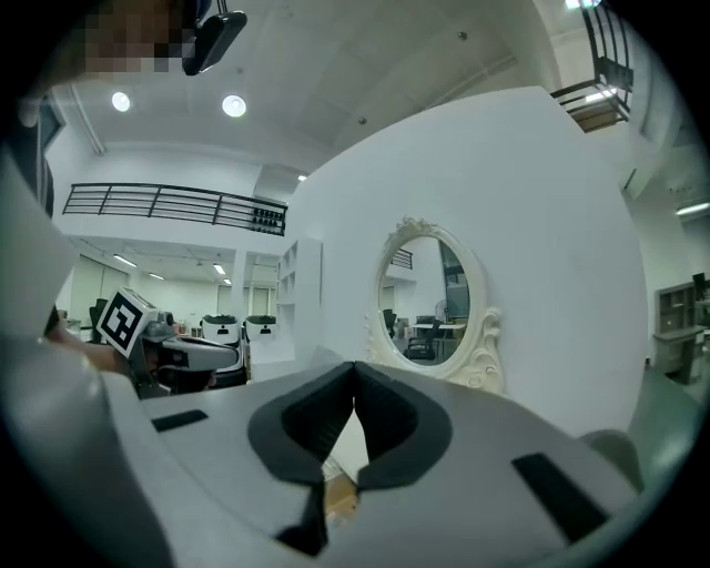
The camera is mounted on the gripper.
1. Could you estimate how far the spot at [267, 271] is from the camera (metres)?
about 4.416 metres
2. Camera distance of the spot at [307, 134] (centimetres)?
about 369.6 centimetres
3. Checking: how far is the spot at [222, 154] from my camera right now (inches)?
about 116.6 inches
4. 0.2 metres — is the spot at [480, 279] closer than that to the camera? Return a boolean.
false
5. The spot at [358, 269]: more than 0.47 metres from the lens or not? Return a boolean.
true
